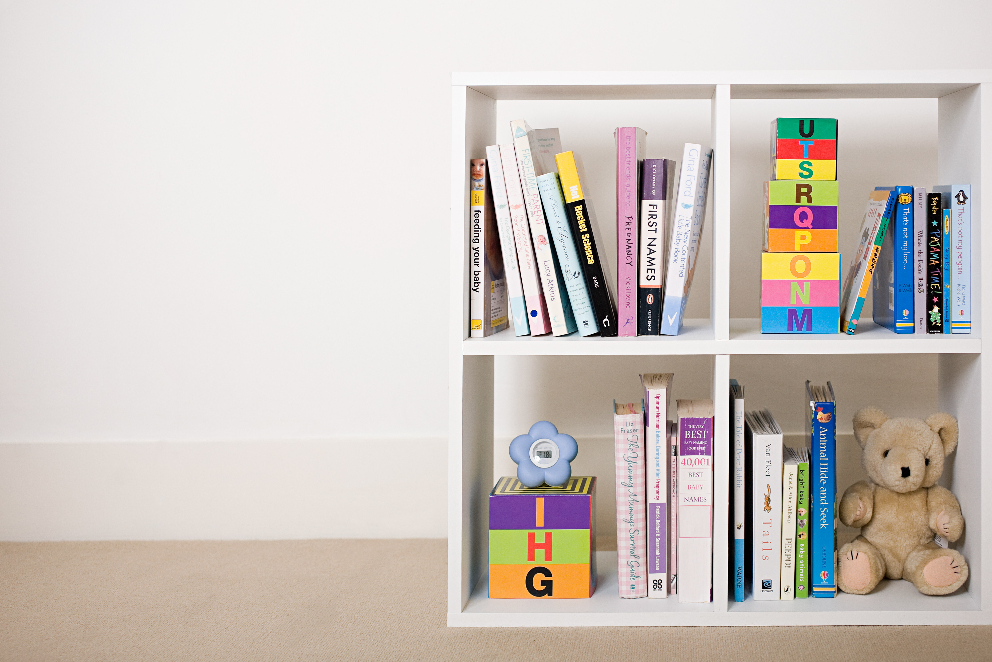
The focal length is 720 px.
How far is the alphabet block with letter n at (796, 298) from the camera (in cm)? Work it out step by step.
Opposite edges: (800, 252), (800, 332)
Physical size ~ 12.8 cm
Size in the image = 332 - 252 = 80 px
Distance = focal length * physical size / size in the image = 720 * 12.8 / 80 = 115.2 cm
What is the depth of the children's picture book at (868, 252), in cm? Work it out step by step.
Opposite edges: (886, 187), (843, 332)
Physical size ~ 24.2 cm
Size in the image = sqrt((886 - 843)**2 + (332 - 187)**2) = 151 px
Distance = focal length * physical size / size in the image = 720 * 24.2 / 151 = 115.4 cm
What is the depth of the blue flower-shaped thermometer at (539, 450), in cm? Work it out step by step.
Opposite edges: (508, 451), (577, 451)
Physical size ~ 11.4 cm
Size in the image = 577 - 508 = 69 px
Distance = focal length * physical size / size in the image = 720 * 11.4 / 69 = 119.0 cm
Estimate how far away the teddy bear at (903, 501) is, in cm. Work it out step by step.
Opposite edges: (867, 407), (867, 594)
Physical size ~ 30.0 cm
Size in the image = 594 - 407 = 187 px
Distance = focal length * physical size / size in the image = 720 * 30.0 / 187 = 115.5 cm
